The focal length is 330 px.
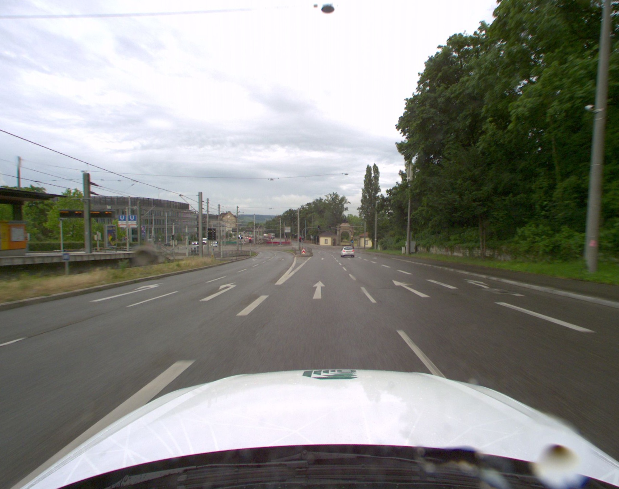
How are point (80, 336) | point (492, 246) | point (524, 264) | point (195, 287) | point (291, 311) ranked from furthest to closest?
point (492, 246) > point (524, 264) > point (195, 287) > point (291, 311) > point (80, 336)

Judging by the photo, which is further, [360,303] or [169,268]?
[169,268]

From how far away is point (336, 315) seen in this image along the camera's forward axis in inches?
273

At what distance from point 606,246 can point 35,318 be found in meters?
19.7

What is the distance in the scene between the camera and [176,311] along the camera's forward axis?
7.83 metres

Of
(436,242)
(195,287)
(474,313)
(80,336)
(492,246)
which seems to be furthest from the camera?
(436,242)

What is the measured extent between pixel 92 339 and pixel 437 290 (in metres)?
9.07

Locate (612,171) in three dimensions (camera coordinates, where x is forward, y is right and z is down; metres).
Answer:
(15.51, 15.09, -3.57)

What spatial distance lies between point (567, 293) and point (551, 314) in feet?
11.9

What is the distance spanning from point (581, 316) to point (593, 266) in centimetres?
774

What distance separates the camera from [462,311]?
6.97 metres

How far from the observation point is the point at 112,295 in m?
11.0

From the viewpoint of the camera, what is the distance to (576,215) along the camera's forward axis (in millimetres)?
16156

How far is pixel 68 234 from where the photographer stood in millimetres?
54046

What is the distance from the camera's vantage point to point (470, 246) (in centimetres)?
2650

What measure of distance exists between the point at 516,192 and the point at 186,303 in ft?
73.0

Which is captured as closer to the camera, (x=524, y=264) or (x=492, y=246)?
(x=524, y=264)

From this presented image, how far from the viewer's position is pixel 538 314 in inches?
255

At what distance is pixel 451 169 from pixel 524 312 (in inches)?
681

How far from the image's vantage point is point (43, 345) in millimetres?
5514

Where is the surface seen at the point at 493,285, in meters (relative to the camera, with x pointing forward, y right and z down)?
(11.41, 6.61, 1.47)

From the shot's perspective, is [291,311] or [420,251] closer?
[291,311]

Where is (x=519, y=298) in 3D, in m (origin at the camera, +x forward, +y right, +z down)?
(8.45, 5.63, 1.43)
